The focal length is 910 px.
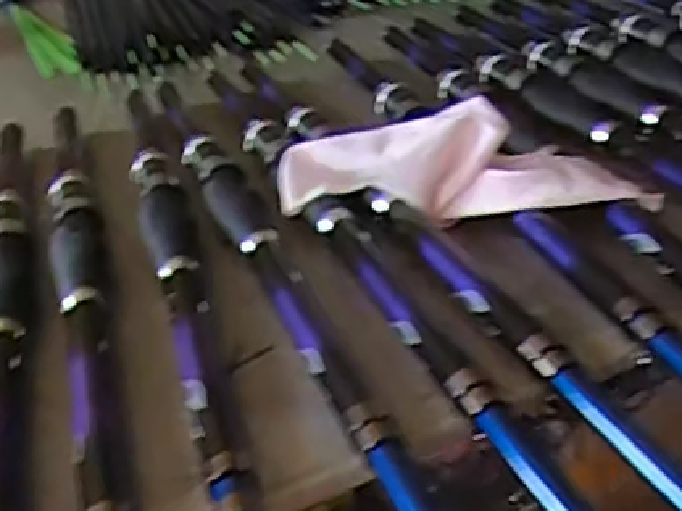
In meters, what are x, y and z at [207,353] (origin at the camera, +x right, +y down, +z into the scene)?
(-0.063, 0.046, 0.424)

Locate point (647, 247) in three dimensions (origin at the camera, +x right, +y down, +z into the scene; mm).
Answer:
(154, -4, 461)

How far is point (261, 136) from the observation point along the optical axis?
0.66 meters

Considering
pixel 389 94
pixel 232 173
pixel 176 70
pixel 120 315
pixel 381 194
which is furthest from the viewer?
pixel 176 70

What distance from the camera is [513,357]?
1.305ft

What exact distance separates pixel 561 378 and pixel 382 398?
78 mm

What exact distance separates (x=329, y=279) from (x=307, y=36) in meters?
0.53

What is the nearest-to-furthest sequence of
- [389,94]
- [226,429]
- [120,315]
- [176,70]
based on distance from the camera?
[226,429]
[120,315]
[389,94]
[176,70]

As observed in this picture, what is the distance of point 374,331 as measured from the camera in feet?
1.41

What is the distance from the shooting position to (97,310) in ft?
1.55

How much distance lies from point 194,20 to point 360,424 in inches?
29.56

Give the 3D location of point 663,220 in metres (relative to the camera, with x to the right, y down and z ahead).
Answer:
(0.173, -0.019, 0.489)

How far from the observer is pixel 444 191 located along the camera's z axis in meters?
0.53

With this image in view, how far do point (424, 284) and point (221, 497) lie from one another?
18.0 centimetres

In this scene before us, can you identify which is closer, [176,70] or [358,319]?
[358,319]

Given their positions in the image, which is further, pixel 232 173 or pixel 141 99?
pixel 141 99

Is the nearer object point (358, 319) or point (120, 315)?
point (358, 319)

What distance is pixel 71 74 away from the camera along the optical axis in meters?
0.93

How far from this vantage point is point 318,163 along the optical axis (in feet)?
1.80

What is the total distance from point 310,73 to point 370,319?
1.487 ft

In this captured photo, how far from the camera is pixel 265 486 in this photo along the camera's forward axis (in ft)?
1.16

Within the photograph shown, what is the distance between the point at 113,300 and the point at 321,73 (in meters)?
0.39

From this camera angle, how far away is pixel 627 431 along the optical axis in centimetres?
34.2
